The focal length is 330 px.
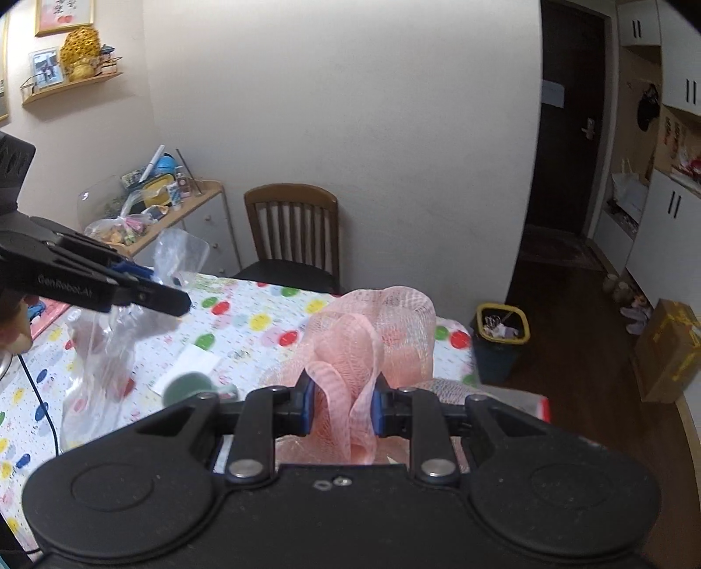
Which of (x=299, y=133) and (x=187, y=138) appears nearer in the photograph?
(x=299, y=133)

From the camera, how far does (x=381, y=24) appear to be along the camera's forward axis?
2.565ft

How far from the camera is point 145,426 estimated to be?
71 mm

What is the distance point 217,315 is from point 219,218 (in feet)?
2.687

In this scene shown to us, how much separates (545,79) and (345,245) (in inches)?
84.01

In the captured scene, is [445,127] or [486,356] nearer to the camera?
[445,127]

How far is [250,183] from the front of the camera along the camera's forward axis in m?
1.265

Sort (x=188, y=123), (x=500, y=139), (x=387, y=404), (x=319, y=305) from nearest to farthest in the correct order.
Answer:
(x=387, y=404)
(x=319, y=305)
(x=500, y=139)
(x=188, y=123)

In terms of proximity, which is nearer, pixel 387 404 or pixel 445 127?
pixel 387 404

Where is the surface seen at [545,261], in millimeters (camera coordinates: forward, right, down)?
(2047, 1462, -273)

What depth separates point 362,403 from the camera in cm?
12.0

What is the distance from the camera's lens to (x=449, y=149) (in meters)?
0.998

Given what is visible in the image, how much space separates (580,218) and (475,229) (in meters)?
1.967

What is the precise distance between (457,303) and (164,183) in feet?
4.343

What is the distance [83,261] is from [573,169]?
9.731 feet

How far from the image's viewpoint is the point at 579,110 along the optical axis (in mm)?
1745

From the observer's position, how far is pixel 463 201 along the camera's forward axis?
110.0cm

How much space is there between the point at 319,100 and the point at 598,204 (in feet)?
7.864

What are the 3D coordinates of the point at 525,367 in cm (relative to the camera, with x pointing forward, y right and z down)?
(133.5, 84.8, 32.0)

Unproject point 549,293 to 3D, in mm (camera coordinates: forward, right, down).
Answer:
(1760, 1287, -35)

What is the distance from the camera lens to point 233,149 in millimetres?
1184

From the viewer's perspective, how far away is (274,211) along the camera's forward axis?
51.45 inches

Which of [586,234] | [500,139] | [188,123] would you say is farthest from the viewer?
[586,234]
